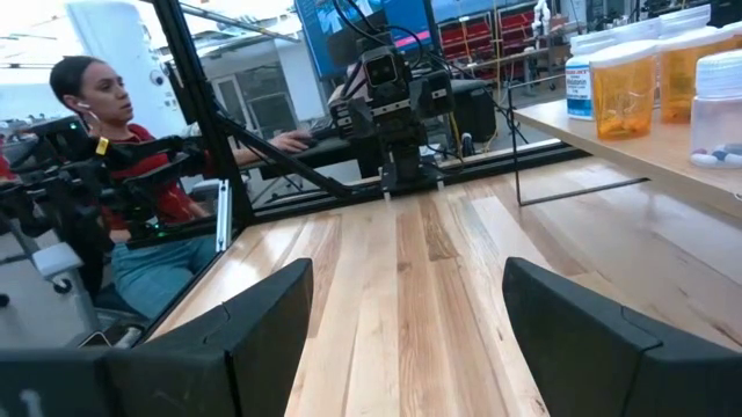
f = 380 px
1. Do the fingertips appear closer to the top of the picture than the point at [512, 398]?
Yes.
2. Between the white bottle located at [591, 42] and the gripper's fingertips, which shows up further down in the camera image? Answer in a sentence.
In the camera image, the gripper's fingertips appear further down.
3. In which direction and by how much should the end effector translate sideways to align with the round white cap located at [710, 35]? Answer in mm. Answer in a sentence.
The arm's lateral step to align the jaws with the round white cap located at [710, 35] is 241 mm to the right.
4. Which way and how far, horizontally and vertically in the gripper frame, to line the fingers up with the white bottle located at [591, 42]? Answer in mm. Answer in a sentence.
The alignment correction needed for the white bottle located at [591, 42] in the tool frame is 209 mm to the right and 84 mm up.
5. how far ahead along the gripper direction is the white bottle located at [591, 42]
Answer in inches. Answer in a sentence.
Counting only the direction the gripper points, the white bottle located at [591, 42] is ahead of the jaw tips by 12.8 in.
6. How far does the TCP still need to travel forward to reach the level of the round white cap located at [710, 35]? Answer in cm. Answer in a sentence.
Projected onto the approach axis, the distance from the fingertips to the round white cap located at [710, 35] comes to 21.8 cm.
